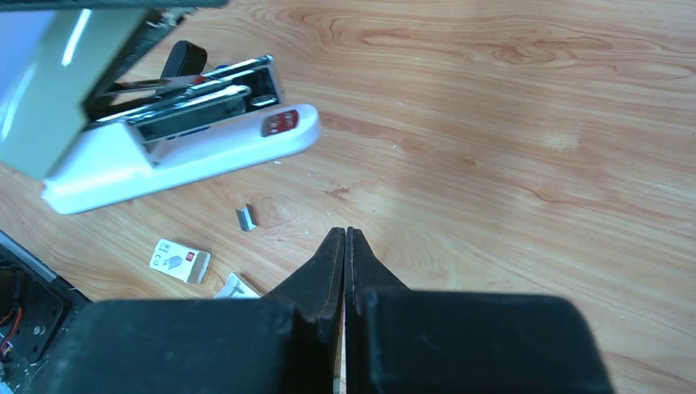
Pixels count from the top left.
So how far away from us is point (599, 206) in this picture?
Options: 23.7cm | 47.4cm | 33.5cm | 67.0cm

23.7cm

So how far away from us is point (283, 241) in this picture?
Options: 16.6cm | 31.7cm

31.7cm

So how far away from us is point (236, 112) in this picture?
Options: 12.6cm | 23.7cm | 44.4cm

12.6cm

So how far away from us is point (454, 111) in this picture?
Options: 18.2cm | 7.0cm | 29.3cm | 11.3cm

29.3cm

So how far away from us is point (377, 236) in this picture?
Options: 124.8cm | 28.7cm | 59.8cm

28.7cm

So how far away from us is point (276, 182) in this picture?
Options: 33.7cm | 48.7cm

33.7cm

